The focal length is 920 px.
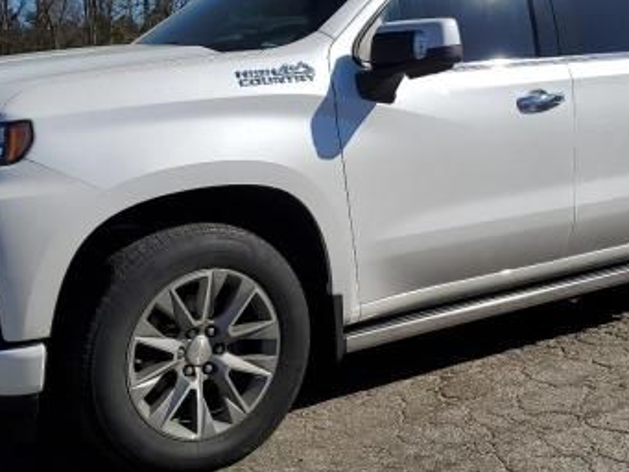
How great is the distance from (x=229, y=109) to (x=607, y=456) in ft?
5.97

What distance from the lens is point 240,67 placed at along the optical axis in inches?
128

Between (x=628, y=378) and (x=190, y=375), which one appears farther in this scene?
(x=628, y=378)

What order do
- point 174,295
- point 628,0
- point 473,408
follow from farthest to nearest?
point 628,0, point 473,408, point 174,295

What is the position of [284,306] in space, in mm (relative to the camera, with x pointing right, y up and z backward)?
(-105, -255, -3335)

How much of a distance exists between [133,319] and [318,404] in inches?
48.5

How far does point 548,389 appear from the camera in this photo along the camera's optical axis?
13.0 feet

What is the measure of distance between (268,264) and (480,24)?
1.48m

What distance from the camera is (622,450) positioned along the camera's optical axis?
3.32 meters

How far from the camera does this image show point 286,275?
3.33 metres

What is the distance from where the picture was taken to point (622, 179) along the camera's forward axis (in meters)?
4.28

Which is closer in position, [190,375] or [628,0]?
[190,375]

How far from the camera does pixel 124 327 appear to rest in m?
3.00

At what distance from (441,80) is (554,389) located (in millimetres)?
1427

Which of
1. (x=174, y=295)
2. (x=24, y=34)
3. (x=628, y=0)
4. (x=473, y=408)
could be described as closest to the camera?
(x=174, y=295)

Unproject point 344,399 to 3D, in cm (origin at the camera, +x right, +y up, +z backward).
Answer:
(13, -71, -404)

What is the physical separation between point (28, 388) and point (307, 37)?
161 cm

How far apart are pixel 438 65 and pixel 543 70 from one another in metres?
0.80

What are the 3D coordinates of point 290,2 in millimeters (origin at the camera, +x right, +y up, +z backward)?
(-101, 987, -3895)

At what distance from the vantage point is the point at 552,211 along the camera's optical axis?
13.2ft

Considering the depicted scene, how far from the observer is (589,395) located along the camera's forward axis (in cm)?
388

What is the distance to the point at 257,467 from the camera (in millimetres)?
3369

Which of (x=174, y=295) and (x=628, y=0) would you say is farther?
(x=628, y=0)
